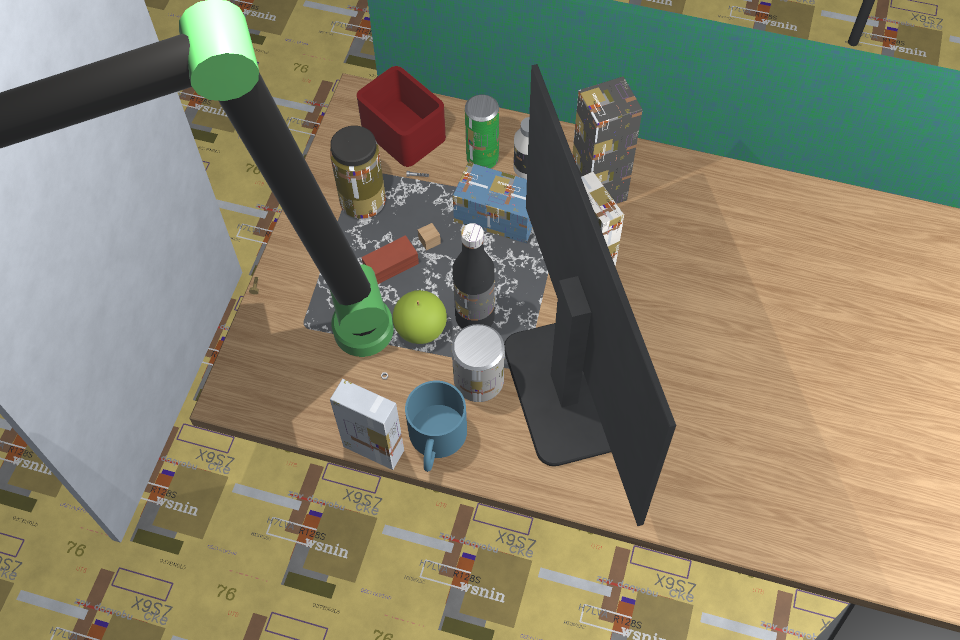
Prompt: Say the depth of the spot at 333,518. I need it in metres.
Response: 2.52

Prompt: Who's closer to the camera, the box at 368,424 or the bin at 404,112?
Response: box

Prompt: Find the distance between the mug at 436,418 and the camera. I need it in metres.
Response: 1.71

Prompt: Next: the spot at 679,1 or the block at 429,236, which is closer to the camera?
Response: block at 429,236

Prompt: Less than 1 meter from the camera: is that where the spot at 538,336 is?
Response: no

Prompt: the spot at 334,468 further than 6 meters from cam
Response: no

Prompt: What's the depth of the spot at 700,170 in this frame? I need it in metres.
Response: 1.92

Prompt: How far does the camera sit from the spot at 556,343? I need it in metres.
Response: 1.62

